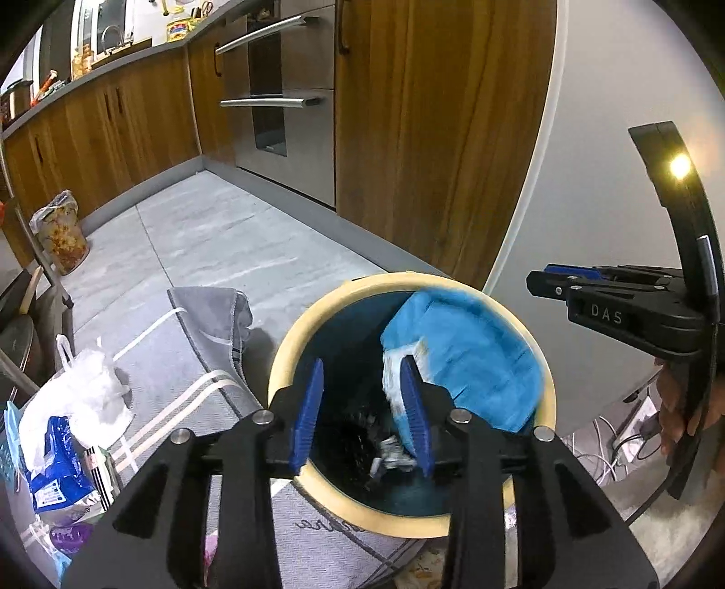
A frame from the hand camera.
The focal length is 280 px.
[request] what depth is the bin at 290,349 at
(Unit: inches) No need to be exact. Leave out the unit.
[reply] 9
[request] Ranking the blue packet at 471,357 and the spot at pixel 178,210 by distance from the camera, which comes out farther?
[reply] spot at pixel 178,210
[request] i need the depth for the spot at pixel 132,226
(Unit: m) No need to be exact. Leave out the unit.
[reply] 0.89
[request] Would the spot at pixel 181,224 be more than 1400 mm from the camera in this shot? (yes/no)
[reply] no
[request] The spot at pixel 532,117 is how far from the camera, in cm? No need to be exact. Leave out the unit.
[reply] 27
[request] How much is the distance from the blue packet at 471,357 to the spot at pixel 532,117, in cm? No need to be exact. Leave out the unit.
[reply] 34
